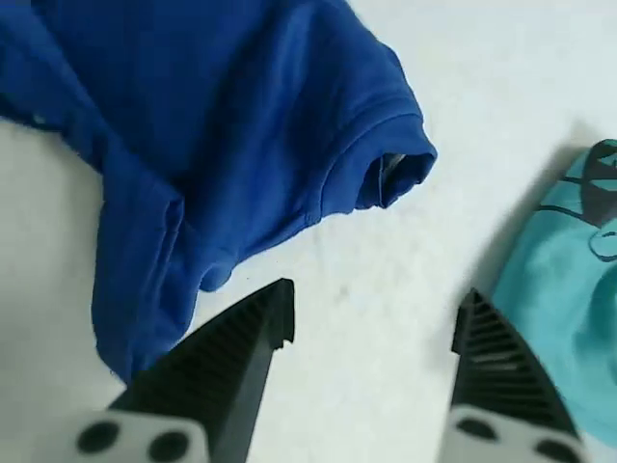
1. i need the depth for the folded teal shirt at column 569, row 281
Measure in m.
About 0.224 metres from the camera.
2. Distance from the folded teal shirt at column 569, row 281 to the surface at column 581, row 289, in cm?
They're about 1.1 centimetres apart.
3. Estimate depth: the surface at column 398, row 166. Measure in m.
The camera is 0.227 metres from the surface at column 398, row 166.
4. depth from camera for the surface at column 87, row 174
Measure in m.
About 0.214 metres.
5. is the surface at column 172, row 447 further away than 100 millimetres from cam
no
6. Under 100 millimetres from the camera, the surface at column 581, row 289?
no
